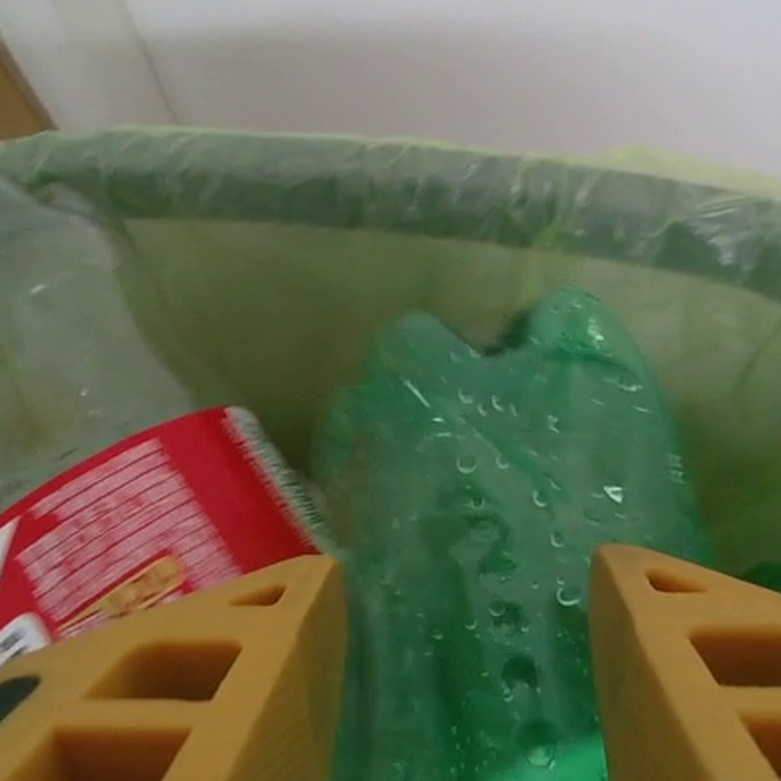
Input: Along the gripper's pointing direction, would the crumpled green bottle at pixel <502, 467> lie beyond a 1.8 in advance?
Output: Nope.
